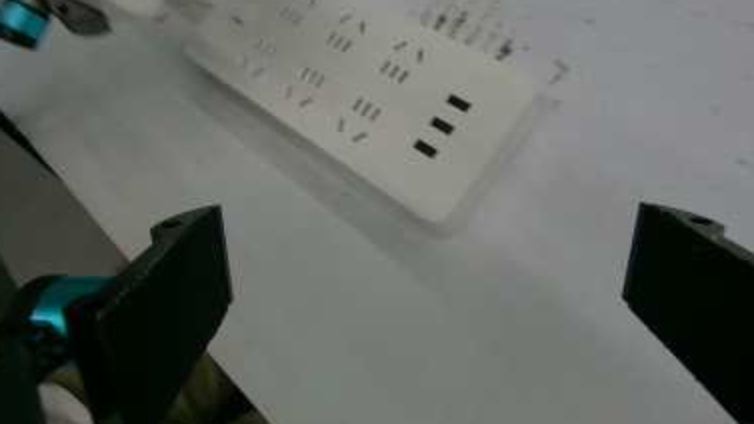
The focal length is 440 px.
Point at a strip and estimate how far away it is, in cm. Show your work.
Location: (377, 87)
Edge pixels: (319, 152), (400, 16)
Apparent size = sqrt((400 - 319)^2 + (152 - 16)^2) = 158 px
Actual size: about 8.8 cm
Distance from the camera = focal length * actual size / apparent size = 440 * 8.8 / 158 = 24.5 cm
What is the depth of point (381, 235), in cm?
23.7
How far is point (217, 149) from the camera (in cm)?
29.0
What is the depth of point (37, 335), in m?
0.062
